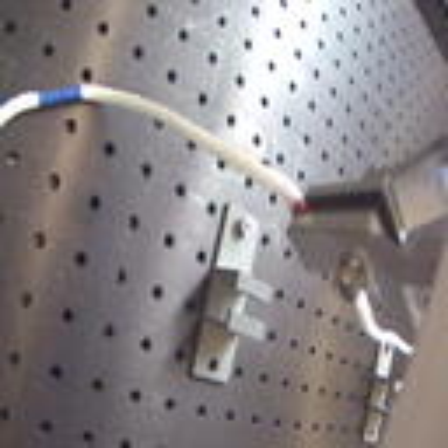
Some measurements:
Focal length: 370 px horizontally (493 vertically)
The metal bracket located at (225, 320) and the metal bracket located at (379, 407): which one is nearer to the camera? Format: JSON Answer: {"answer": "metal bracket located at (225, 320)"}
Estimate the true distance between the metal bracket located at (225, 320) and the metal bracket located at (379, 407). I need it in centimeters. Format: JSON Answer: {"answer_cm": 24.2}
